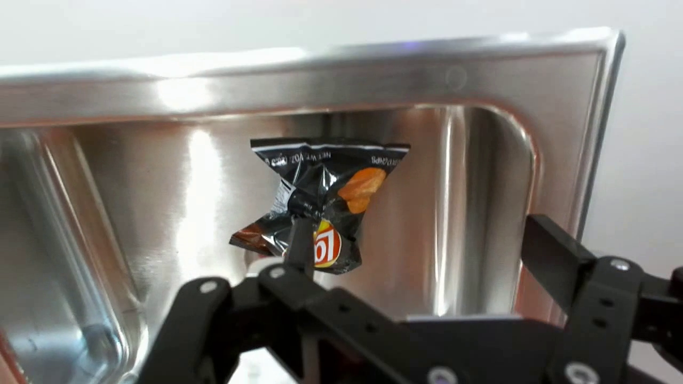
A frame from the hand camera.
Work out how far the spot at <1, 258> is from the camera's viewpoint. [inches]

12.9

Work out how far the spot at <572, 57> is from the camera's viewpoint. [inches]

8.1

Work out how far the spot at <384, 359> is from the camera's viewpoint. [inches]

2.9

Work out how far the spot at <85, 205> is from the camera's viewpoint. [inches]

14.6

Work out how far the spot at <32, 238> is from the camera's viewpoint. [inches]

13.9

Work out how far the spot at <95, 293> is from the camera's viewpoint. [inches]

15.8

